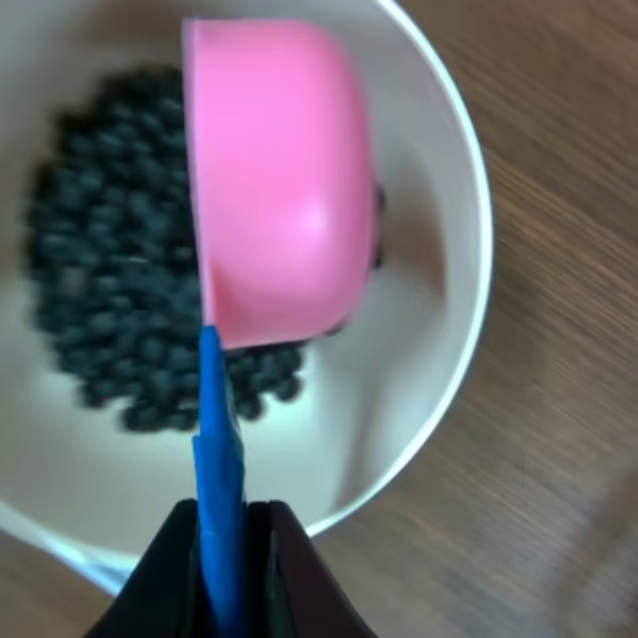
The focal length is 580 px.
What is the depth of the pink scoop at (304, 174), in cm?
13.1
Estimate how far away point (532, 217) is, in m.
0.233
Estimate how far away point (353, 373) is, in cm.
18.9
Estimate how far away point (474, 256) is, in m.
0.139
